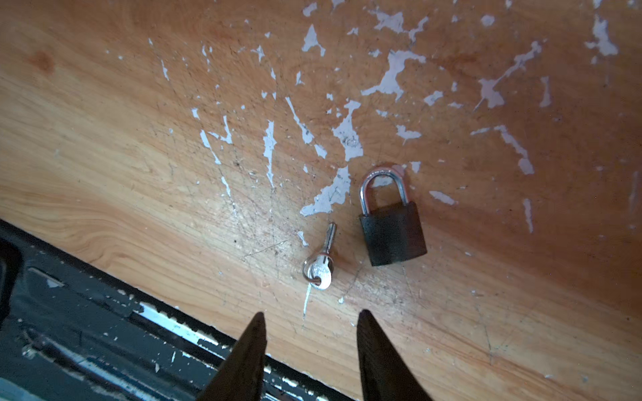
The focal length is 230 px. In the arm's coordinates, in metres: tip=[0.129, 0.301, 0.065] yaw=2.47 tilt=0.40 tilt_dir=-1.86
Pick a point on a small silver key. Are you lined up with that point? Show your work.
Small silver key: at (317, 265)
Where the gripper would land: (323, 271)
Error right in the image ≈ -0.003 m
Error up in the image ≈ 0.003 m
Image right, in the arm's axes = (cos(yaw), sin(yaw)) = (cos(2.47), sin(2.47)) = (-0.783, 0.622)
Image up, in the arm's axes = (-sin(yaw), cos(yaw)) = (-0.622, -0.783)
Move = error right · image right + error up · image up = -0.003 · (-0.783, 0.622) + 0.003 · (-0.622, -0.783) = (0.000, -0.004) m
New position = tip + move = (0.129, 0.301) + (0.000, -0.004) = (0.129, 0.297) m
Distance to move = √(0.000² + (-0.004)²) = 0.004 m
Lined up (within 0.02 m)? 0.004 < 0.02, so yes
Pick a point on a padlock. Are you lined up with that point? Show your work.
Padlock: at (395, 243)
Where the gripper would land: (323, 271)
Error right in the image ≈ 0.042 m
Error up in the image ≈ 0.022 m
Image right, in the arm's axes = (cos(yaw), sin(yaw)) = (cos(2.47), sin(2.47)) = (-0.783, 0.622)
Image up, in the arm's axes = (-sin(yaw), cos(yaw)) = (-0.622, -0.783)
Move = error right · image right + error up · image up = 0.042 · (-0.783, 0.622) + 0.022 · (-0.622, -0.783) = (-0.047, 0.009) m
New position = tip + move = (0.129, 0.301) + (-0.047, 0.009) = (0.082, 0.310) m
Distance to move = √((-0.047)² + 0.009²) = 0.048 m
Lined up (within 0.02 m)? 0.048 ≥ 0.02, so no
